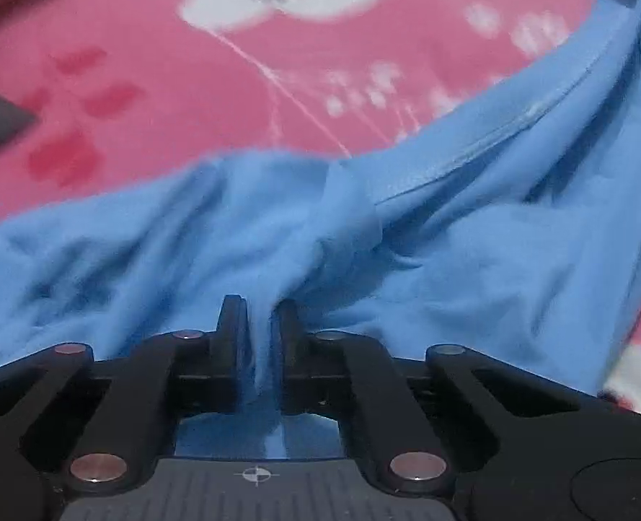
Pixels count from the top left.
Determine whether the pink flowered bedspread at (142, 55) is located at a distance greater than 70 centimetres from the camera.
A. Yes
B. No
B. No

depth of the point at (119, 122)
A. 56 centimetres
B. 34 centimetres
B. 34 centimetres

What is the Euclidean distance between the light blue shirt at (474, 199) and the pink flowered bedspread at (142, 55)?
A. 15 centimetres
B. 32 centimetres
B. 32 centimetres

Quick one: depth of the light blue shirt at (474, 199)?
A. 42 centimetres
B. 19 centimetres
B. 19 centimetres

Guess how far the point at (76, 42) is from the lens.
A. 68 centimetres
B. 43 centimetres
B. 43 centimetres

